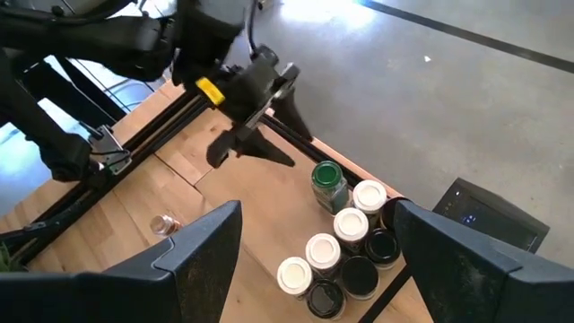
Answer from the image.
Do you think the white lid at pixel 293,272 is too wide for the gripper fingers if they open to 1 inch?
Yes.
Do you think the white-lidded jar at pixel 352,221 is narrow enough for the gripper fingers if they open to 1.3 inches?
No.
